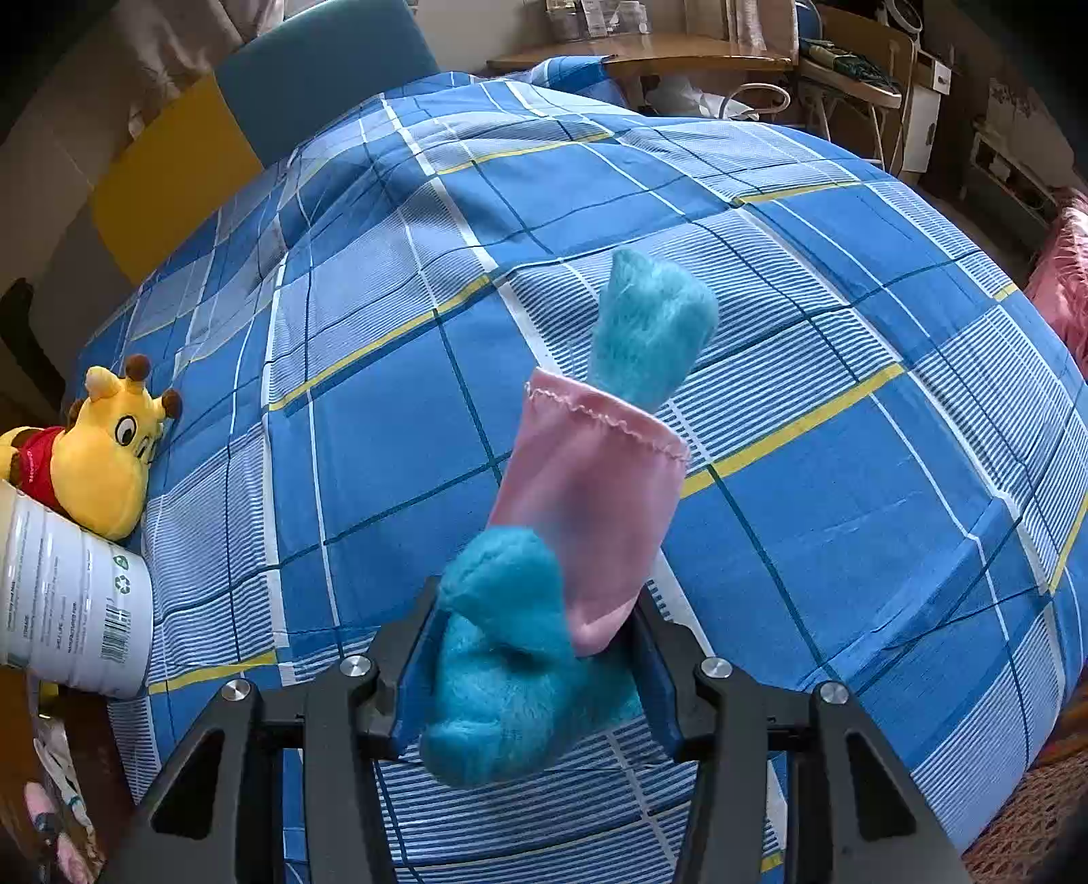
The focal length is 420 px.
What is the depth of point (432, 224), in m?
0.27
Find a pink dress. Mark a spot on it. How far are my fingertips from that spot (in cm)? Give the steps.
Where the fingertips would meet: at (538, 590), depth ≈ 12.9 cm
Pink dress: at (595, 470), depth ≈ 8.4 cm
Ahead = object depth - fingertip depth = 8.4 - 12.9 = -4.5 cm
Right of the fingertips ≈ 1.1 cm
Down from the fingertips ≈ -3.7 cm
Distance = √(ahead² + right² + down²) = √((-4.5)² + 1.1² + (-3.7)²) = 5.9 cm
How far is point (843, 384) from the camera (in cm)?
15.2
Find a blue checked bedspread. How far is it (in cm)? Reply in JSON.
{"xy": [878, 415], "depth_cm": 14.2}
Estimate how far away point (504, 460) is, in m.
0.18
